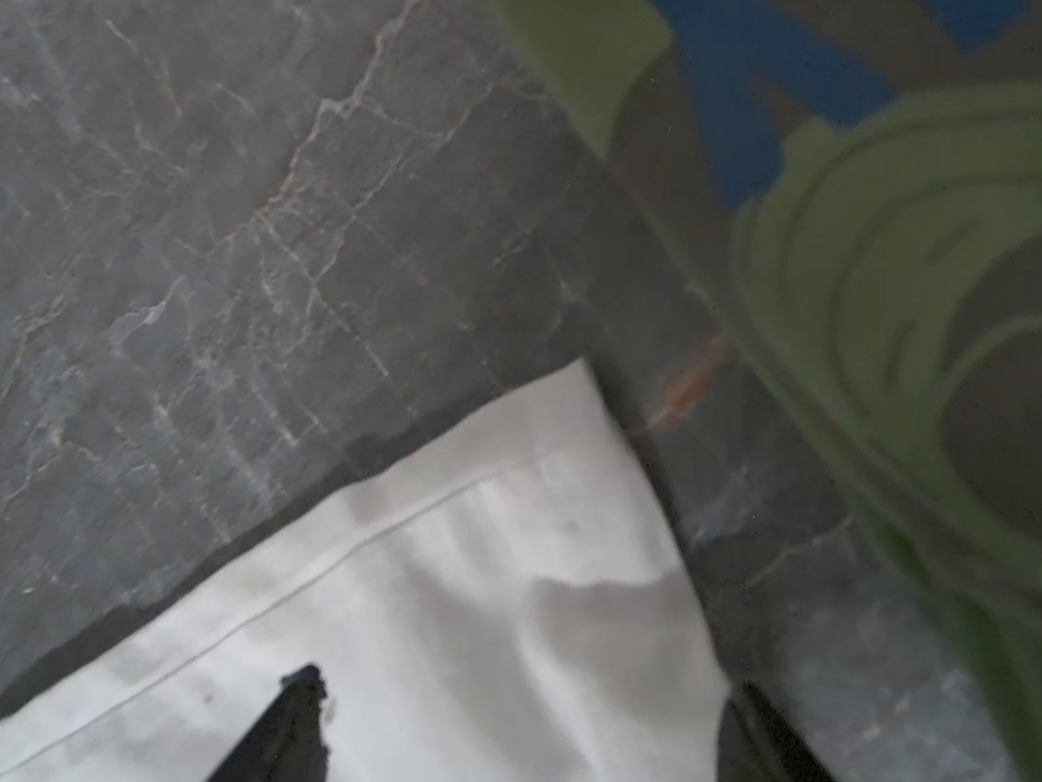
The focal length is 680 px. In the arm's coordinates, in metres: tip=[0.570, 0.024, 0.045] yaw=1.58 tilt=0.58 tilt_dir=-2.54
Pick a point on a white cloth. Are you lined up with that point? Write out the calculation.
White cloth: pixel (480, 592)
Where the gripper would land: (595, 633)
Offset right in the image ≈ -0.022 m
Offset up in the image ≈ 0.004 m
Image right, in the arm's axes = (cos(yaw), sin(yaw)) = (cos(1.58), sin(1.58)) = (-0.009, 1.000)
Image up, in the arm's axes = (-sin(yaw), cos(yaw)) = (-1.000, -0.009)
Move = offset right * image right + offset up * image up = -0.022 * (-0.009, 1.000) + 0.004 * (-1.000, -0.009) = (-0.004, -0.022) m
Goal = tip + move = (0.570, 0.024) + (-0.004, -0.022) = (0.566, 0.002) m
Length of the move = sqrt((-0.004)^2 + (-0.022)^2) = 0.022 m
Lined up (within 0.02 m)? 0.022 >= 0.02, so no
